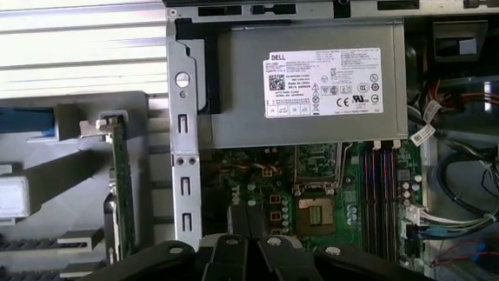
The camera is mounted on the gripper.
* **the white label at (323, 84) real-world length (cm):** 8
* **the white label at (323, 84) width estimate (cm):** 4
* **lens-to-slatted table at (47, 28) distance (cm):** 38
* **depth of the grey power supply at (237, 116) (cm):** 22
